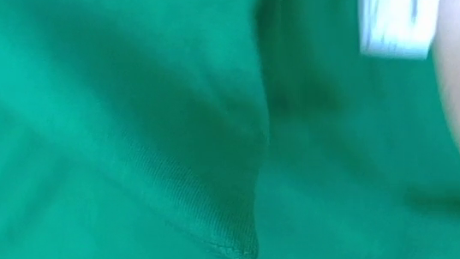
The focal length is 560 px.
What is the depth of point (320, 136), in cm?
24.6
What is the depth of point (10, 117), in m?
0.274
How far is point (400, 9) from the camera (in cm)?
22.5
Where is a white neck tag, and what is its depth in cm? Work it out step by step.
Location: (398, 4)
Endpoints: (358, 5), (438, 5)
Apparent span = 438 - 358 = 80 px
Physical span ≈ 3.2 cm
Distance = focal length * physical span / apparent span = 560 * 3.2 / 80 = 22.4 cm
